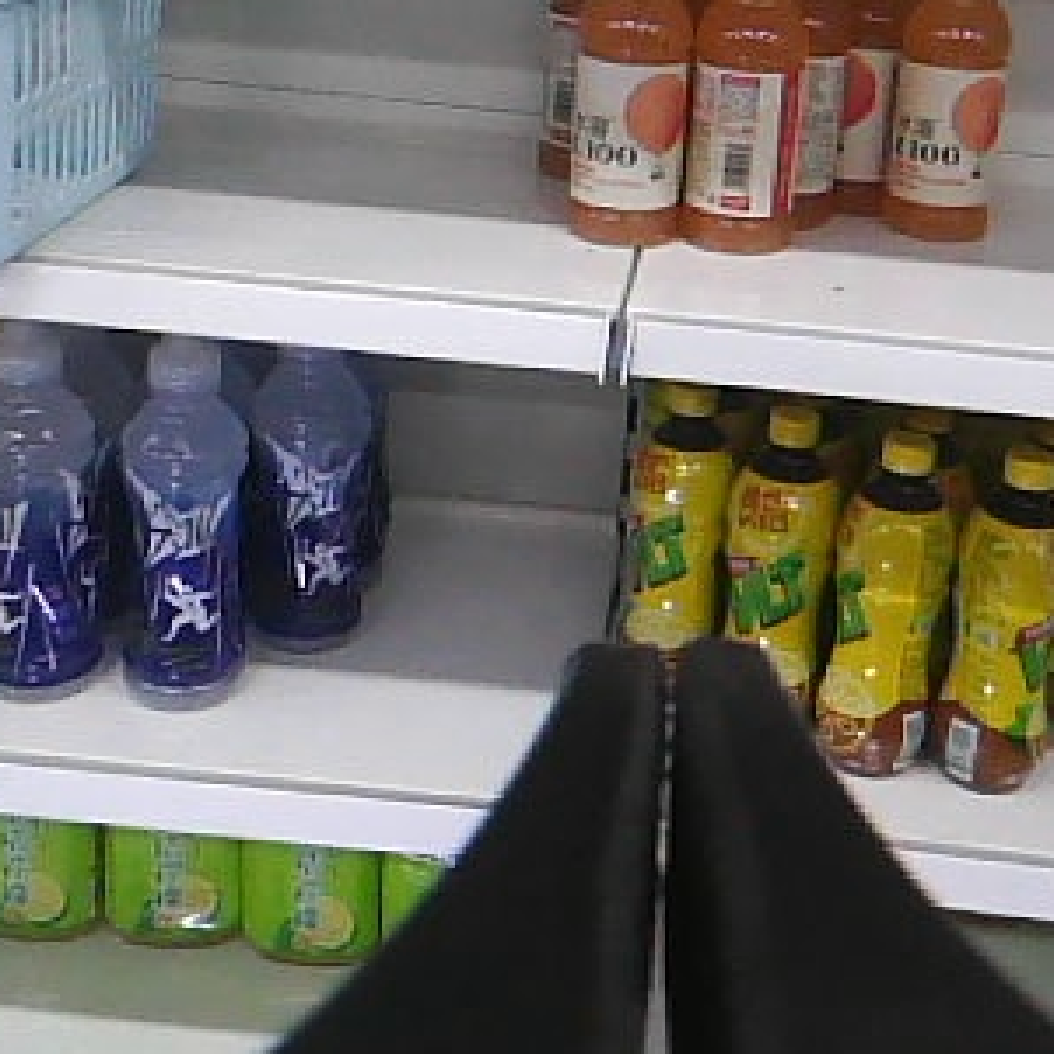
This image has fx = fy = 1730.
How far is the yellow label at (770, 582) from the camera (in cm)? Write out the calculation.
Actual size ≈ 5.4 cm
Opposite edges: (730, 576), (820, 590)
Apparent size = √((820 − 730)² + (590 − 576)²) = 91 px
Depth = focal length × actual size ÷ apparent size = 1730 × 5.4 ÷ 91 = 102.7 cm
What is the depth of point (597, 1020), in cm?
7.3
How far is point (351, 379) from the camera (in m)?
1.094
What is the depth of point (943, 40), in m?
1.005
